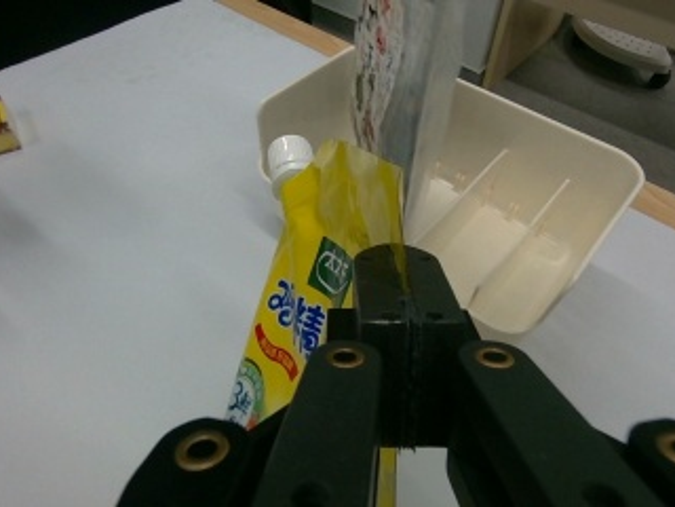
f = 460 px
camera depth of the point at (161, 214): 376 millimeters
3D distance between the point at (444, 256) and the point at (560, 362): 107 millimeters
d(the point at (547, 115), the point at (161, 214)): 1415 millimeters
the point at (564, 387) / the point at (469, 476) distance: 252 millimeters
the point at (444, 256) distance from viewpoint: 346 millimeters
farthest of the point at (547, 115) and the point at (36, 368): The point at (547, 115)
